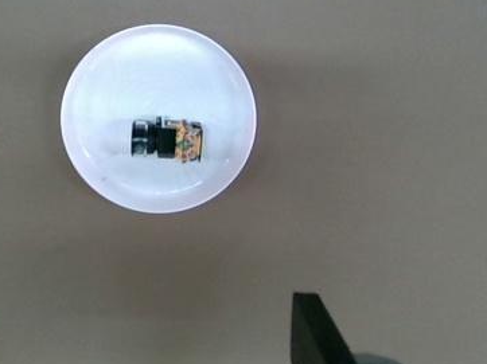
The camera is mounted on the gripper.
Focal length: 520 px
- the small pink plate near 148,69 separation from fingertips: 34.9 cm
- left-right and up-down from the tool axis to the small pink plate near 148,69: 1.4 cm left and 6.6 cm up
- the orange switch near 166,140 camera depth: 48.5 cm
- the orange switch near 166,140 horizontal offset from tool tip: 0.3 cm right
